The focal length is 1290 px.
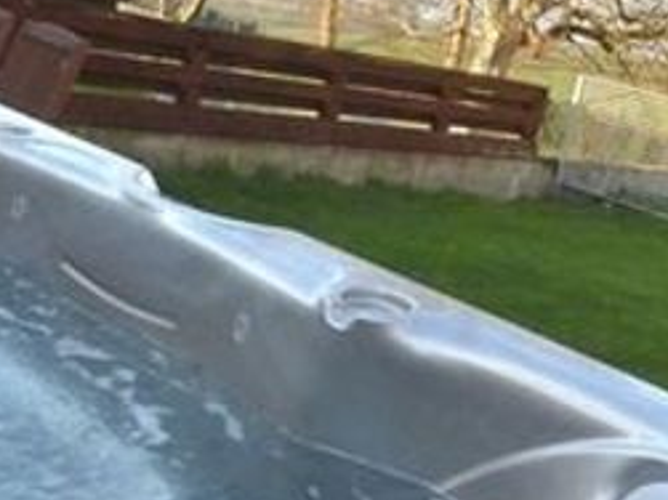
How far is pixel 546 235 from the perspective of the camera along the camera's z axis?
7.18 m

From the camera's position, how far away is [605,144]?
999cm

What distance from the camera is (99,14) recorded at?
20.4ft

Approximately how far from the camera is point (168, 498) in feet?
6.98

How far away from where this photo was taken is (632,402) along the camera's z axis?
6.42ft

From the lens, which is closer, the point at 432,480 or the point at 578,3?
the point at 432,480

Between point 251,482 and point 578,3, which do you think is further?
point 578,3

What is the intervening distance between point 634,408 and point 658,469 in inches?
5.4

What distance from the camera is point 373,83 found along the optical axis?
768cm

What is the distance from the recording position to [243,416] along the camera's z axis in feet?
8.07

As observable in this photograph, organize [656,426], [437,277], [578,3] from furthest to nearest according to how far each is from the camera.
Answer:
[578,3] → [437,277] → [656,426]

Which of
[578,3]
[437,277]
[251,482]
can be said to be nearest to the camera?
[251,482]

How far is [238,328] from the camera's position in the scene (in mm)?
2567

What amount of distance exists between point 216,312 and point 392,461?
550 millimetres

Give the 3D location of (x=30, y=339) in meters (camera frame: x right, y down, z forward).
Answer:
(-0.61, 0.18, 2.69)

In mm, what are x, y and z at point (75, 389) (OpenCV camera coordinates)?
(-479, 257, 2479)

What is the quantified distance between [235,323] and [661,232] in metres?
6.25

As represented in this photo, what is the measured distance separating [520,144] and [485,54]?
14.3ft

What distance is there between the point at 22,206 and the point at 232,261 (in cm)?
79

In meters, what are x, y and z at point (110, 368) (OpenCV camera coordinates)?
(-0.44, 0.23, 2.60)

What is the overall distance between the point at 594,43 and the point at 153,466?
1159cm

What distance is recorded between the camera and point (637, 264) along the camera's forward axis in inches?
266
